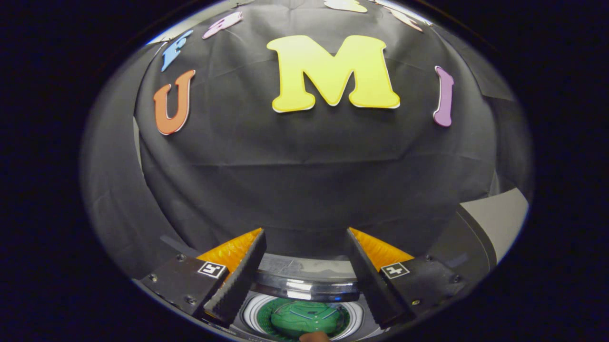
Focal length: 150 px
Roughly how far is the point at <232, 273> from the point at <379, 259> in the actual scene?
(a) 4 in
(b) 8 in
(a) 4 in
How much more remote from the camera is the point at <404, 125> than the point at <232, 273>?
(a) 12 in
(b) 7 in
(c) 20 in
(a) 12 in
Do you think the point at <379, 259> or the point at <342, 146> is closer to the camera?
(a) the point at <342, 146>
(b) the point at <379, 259>
(b) the point at <379, 259>
